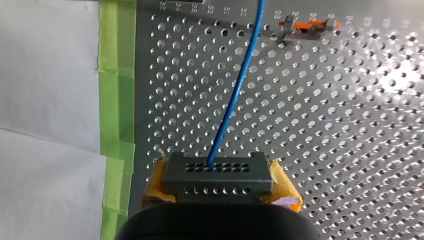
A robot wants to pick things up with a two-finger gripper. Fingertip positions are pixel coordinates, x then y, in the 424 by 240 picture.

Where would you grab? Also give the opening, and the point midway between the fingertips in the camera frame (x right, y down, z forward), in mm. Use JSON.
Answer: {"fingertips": [[298, 50], [306, 5]], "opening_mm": 32, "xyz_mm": [67, -76, 228]}

